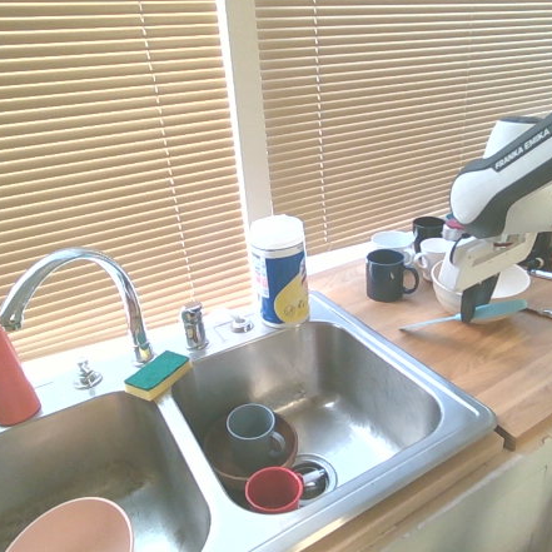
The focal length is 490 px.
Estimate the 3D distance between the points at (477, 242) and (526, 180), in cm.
22.3
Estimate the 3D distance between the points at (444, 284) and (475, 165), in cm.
21.4
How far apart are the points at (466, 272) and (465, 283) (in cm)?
2.2
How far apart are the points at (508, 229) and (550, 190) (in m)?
0.066
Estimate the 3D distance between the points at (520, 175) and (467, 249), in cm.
20.4
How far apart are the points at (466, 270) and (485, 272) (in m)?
0.055
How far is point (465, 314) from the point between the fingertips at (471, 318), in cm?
2.2
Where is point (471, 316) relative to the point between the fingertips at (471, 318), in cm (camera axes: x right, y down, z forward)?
-0.9, -0.8, -2.6
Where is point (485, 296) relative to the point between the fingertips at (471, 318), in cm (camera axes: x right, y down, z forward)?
1.5, -4.2, -2.6
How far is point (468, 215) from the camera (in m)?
0.614
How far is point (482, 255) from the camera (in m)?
0.760
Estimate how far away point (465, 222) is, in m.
0.624
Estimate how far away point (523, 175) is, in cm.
53.6
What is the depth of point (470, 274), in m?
0.757
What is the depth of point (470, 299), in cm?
82.4
